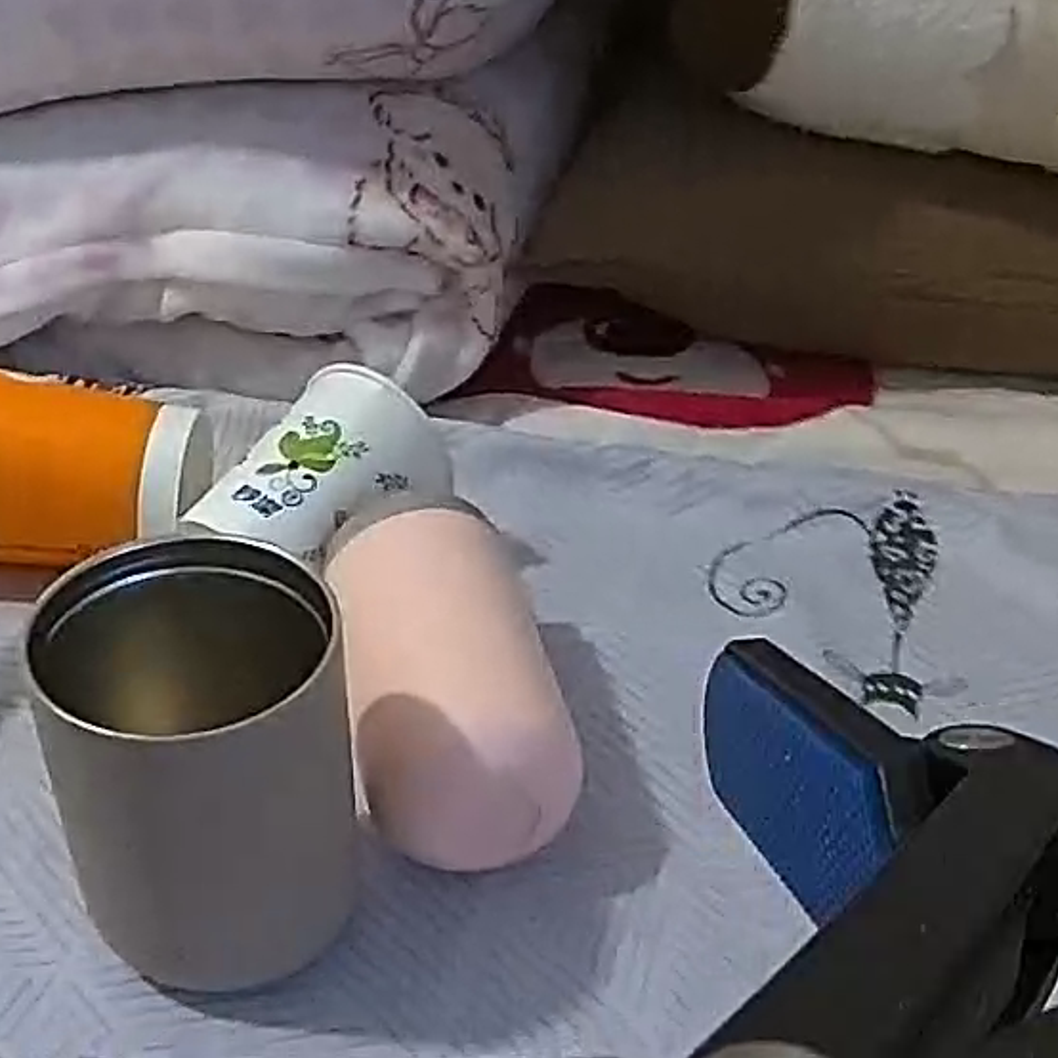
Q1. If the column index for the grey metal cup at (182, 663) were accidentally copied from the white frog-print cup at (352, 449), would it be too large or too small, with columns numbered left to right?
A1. too large

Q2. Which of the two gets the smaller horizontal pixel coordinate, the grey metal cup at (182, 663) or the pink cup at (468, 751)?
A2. the grey metal cup

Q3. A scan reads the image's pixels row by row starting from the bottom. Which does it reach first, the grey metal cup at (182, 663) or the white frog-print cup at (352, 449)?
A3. the grey metal cup

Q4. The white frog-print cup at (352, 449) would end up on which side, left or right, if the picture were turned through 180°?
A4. right

